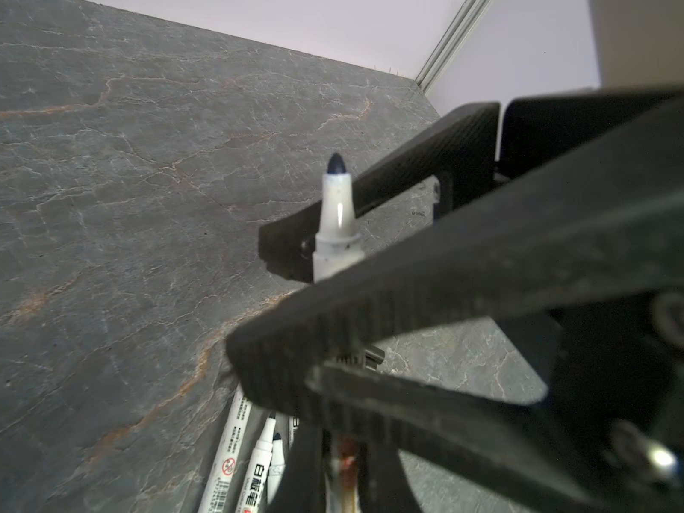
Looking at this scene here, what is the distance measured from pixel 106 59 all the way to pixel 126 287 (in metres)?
0.261

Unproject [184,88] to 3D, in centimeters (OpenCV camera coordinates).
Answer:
(-19.1, -19.0, 34.1)

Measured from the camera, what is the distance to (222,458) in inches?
7.34

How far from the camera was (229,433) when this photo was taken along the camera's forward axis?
19.4 centimetres

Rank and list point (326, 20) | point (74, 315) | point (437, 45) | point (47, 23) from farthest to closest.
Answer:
point (437, 45), point (326, 20), point (47, 23), point (74, 315)

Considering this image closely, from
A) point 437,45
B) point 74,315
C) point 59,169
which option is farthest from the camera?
point 437,45

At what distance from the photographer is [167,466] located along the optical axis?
0.182m

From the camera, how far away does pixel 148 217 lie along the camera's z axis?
0.249 meters

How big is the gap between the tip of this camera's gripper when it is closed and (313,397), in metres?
0.049

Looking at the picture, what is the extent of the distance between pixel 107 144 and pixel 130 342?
0.591 ft

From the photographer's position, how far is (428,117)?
626mm

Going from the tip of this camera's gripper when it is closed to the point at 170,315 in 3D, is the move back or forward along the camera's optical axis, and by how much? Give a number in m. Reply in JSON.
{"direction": "forward", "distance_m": 0.126}

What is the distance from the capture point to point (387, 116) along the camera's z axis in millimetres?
543

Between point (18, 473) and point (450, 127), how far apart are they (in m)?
0.261

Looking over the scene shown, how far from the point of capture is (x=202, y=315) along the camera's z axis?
232 mm

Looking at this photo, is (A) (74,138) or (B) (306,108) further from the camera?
(B) (306,108)

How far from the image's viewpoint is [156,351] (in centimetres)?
20.7

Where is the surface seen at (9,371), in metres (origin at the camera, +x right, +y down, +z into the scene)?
(-0.199, 0.064, 0.169)

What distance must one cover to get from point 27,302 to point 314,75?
0.472 m

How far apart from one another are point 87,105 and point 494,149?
36.3 centimetres

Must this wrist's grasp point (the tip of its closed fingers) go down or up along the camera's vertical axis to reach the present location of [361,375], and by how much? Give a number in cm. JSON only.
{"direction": "up", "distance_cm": 2.8}

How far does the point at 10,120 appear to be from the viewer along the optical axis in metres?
0.234

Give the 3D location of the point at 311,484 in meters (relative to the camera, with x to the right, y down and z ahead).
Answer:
(-0.007, 0.047, 0.064)

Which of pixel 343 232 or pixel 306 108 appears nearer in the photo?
pixel 343 232

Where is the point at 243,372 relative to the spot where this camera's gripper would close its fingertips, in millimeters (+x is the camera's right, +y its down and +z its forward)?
(-16, -30, -42)

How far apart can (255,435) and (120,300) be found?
13.6 cm
